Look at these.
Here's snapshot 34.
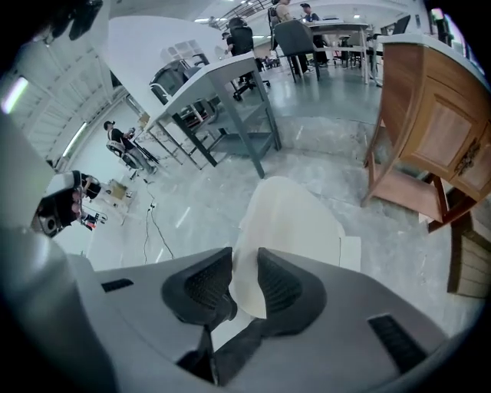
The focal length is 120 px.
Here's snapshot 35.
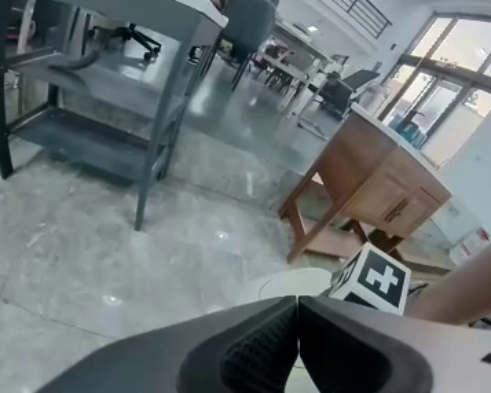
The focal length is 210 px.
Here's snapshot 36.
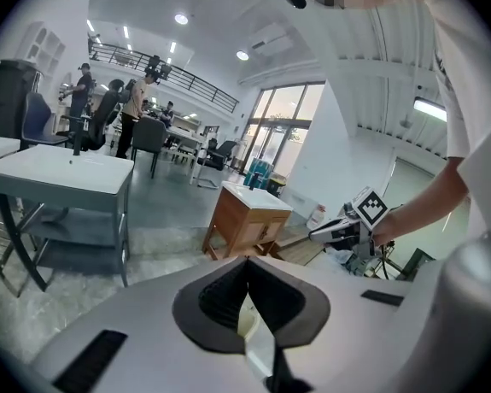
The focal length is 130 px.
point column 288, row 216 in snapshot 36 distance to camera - 1208 millimetres
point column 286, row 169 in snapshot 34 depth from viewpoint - 858 millimetres
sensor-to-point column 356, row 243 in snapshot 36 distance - 231 millimetres
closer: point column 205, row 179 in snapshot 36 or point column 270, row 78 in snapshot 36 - Point column 205, row 179 in snapshot 36
